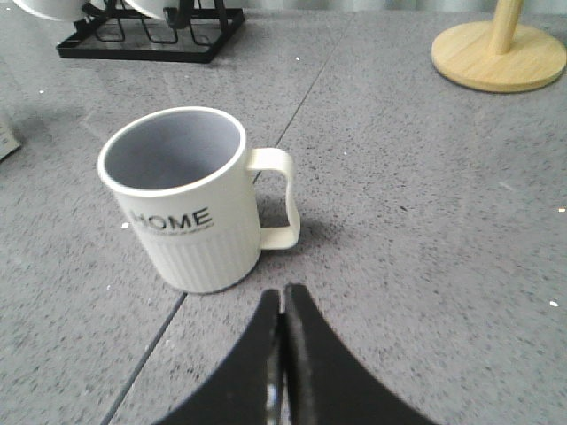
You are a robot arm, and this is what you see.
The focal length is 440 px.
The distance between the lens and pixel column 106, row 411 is 239mm.
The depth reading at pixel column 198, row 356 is 256mm.
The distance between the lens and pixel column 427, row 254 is 290mm.
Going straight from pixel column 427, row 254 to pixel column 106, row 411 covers 213mm.
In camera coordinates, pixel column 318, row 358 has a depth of 79mm.
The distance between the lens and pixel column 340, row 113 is 420mm.
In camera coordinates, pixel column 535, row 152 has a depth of 351mm.
